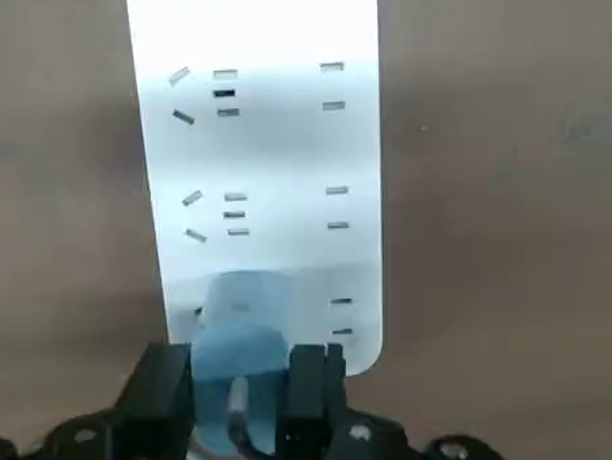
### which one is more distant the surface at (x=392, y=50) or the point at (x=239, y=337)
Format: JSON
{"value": "surface at (x=392, y=50)"}

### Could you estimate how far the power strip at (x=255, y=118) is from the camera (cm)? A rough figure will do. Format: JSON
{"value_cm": 17}

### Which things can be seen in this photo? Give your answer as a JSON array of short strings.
["white panel with slots, like a power strip", "pale blue object between the gripper's jaws", "black gripper", "brown surface"]

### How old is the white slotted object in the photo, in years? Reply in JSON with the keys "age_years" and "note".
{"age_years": null, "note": "The photo can't show how old it is."}

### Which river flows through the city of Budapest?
The Danube flows through Budapest.

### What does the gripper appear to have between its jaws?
A pale blue object

